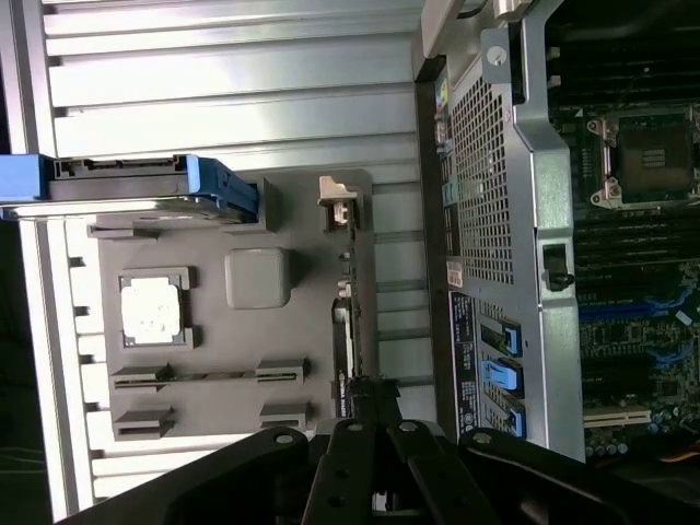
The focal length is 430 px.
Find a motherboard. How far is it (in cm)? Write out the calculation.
Pixel: (636, 159)
Edges: (625, 106), (635, 452)
Size in the image = sqrt((635 - 625)**2 + (452 - 106)**2) = 346 px
True size ~ 26.9 cm
Distance from the camera = focal length * true size / size in the image = 430 * 26.9 / 346 = 33.4 cm
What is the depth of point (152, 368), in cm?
33.4
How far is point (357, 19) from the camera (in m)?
0.34
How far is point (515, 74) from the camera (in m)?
0.19
